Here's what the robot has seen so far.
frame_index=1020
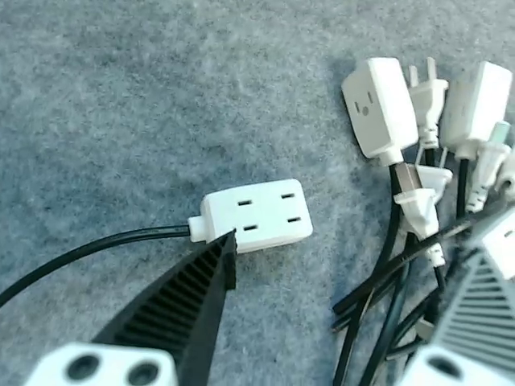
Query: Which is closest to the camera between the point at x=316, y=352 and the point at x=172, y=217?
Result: point at x=316, y=352
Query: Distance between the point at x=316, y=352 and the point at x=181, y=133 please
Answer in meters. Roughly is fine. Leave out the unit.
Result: 0.14
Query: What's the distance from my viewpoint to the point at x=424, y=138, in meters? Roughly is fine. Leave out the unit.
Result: 0.19
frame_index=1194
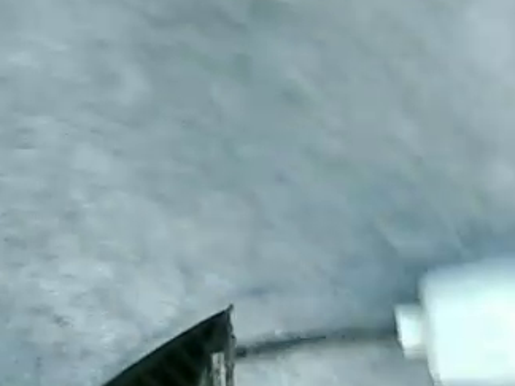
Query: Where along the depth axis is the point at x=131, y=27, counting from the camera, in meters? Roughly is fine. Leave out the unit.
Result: 0.21
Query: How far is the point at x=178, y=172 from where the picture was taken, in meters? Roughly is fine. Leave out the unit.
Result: 0.22
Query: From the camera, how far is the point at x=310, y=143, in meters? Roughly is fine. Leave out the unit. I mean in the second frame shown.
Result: 0.21
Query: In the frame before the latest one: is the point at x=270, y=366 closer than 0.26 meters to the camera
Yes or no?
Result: Yes.
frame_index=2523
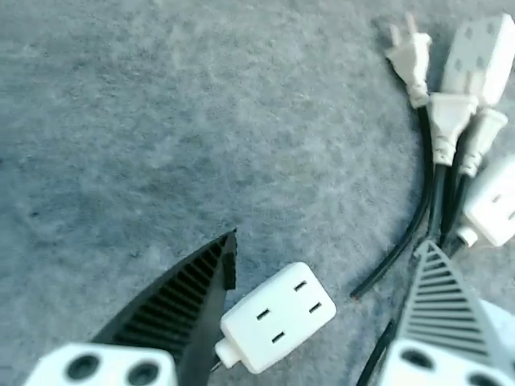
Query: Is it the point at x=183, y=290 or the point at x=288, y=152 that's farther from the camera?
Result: point at x=288, y=152
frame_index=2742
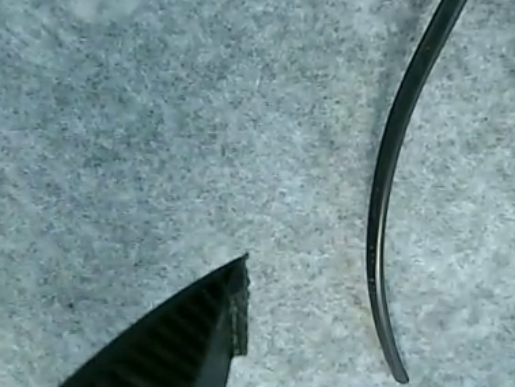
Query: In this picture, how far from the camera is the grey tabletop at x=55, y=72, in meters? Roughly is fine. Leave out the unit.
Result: 0.19
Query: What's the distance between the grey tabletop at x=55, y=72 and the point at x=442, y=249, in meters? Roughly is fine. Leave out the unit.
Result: 0.14
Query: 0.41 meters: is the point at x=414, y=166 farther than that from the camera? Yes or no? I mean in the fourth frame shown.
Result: No.
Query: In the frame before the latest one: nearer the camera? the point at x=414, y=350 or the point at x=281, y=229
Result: point at x=414, y=350
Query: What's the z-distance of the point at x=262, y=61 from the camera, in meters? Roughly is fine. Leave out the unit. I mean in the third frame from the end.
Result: 0.21
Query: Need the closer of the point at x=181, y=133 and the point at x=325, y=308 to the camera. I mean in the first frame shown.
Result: point at x=325, y=308
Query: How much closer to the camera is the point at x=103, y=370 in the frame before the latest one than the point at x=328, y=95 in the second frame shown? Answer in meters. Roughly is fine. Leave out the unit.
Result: 0.14
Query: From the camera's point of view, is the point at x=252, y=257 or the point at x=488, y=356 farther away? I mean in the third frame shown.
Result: point at x=252, y=257
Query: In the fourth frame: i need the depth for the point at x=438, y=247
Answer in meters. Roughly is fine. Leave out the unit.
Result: 0.20
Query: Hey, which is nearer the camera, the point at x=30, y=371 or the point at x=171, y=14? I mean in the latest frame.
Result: point at x=171, y=14
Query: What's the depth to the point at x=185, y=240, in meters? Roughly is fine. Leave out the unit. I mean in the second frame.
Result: 0.23
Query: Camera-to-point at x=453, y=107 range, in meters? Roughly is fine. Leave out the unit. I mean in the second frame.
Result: 0.21
